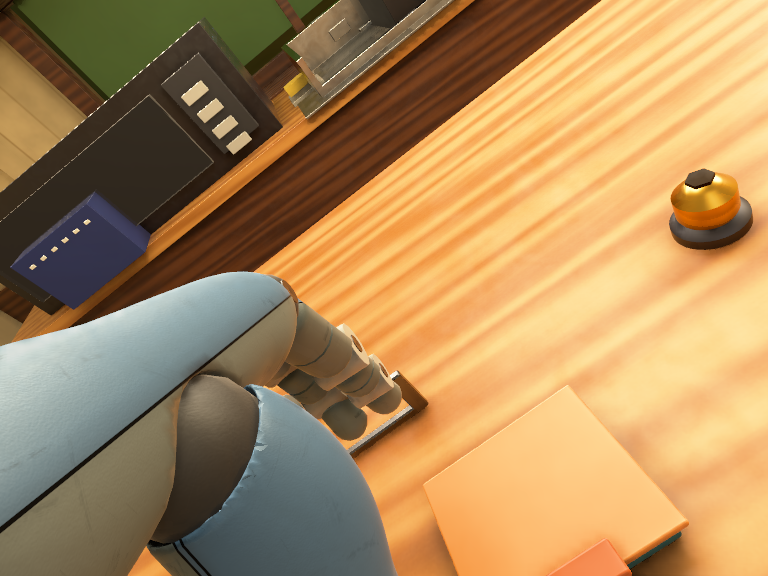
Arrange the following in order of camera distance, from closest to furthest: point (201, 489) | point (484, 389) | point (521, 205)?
point (201, 489) < point (484, 389) < point (521, 205)

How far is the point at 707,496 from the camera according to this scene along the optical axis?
0.911 feet

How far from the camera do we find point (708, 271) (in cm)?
36.8

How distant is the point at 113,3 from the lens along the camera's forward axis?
1777 mm

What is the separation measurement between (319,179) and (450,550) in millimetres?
1284

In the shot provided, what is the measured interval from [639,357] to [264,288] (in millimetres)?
298

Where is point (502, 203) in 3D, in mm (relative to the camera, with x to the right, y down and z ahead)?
(141, -100, 571)

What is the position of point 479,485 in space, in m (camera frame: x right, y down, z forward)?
(0.066, 0.136, 0.330)

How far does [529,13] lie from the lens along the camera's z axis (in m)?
1.39

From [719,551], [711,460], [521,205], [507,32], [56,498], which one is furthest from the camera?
[507,32]

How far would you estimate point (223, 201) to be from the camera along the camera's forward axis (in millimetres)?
1394

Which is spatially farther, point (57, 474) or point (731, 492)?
point (731, 492)

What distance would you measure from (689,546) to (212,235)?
1.42 metres

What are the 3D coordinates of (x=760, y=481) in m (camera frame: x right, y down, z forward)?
(0.210, 0.108, 0.269)

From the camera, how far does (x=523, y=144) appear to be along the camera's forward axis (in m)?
0.63

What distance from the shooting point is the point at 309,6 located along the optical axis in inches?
76.80

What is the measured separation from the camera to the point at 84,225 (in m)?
1.29

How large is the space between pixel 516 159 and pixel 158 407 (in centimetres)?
59.1

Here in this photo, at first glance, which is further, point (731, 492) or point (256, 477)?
point (731, 492)

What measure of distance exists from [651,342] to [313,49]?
1.62 meters

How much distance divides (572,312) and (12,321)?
2.80m

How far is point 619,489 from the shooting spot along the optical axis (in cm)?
28.0
